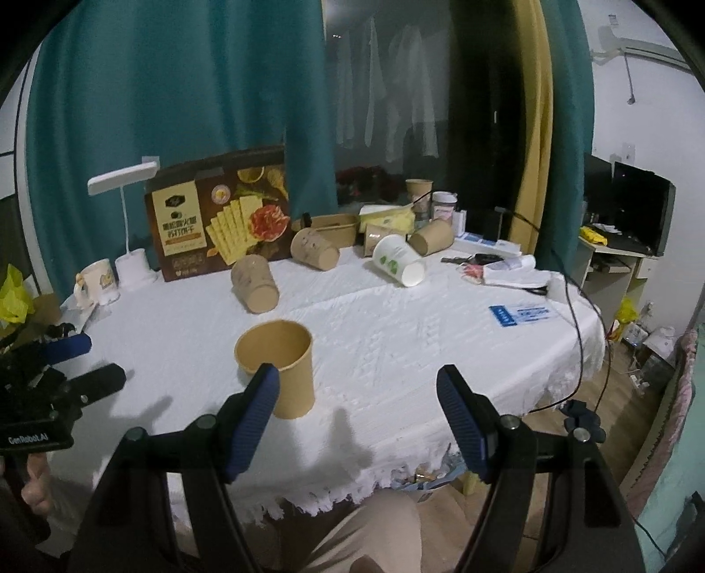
So which is further, the spot at pixel x=378, y=340 or the spot at pixel x=261, y=443?
A. the spot at pixel x=261, y=443 B. the spot at pixel x=378, y=340
B
Estimate how far from the lens the spot at pixel x=247, y=115 is.
A. 771 millimeters B. 531 millimeters
B
For this image, determine the depth of the spot at pixel x=294, y=217.
A. 678 millimeters B. 396 millimeters
A
Is the spot at pixel x=362, y=466 more distant from the camera than 100 millimeters?
A. Yes B. No
A
Guess how far the spot at pixel x=539, y=463 is from the lens.
A. 19 millimeters B. 33 millimeters C. 57 millimeters
C
What's the distance to the spot at pixel x=149, y=380 from the camera position?
A. 269 millimeters B. 471 millimeters
A
What's the length of the vector from the spot at pixel x=378, y=340 to the spot at pixel x=362, y=466?
A. 169 millimeters B. 99 millimeters C. 58 millimeters
A
